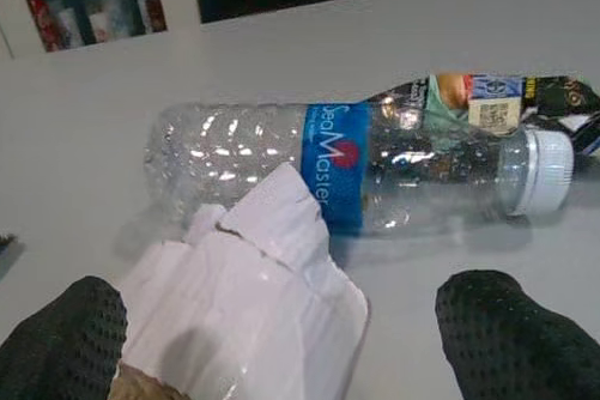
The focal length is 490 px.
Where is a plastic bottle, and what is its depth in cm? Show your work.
Location: (358, 173)
Edge pixels: (145, 157), (570, 179)
Size in the image = sqrt((570 - 145)**2 + (179 - 157)**2) = 426 px
True size ~ 16.1 cm
Distance from the camera = focal length * true size / size in the image = 490 * 16.1 / 426 = 18.5 cm
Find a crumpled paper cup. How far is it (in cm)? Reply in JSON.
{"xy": [238, 335], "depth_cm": 13.8}
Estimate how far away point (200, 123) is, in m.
0.20
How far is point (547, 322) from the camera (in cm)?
7.2
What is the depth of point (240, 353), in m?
0.14
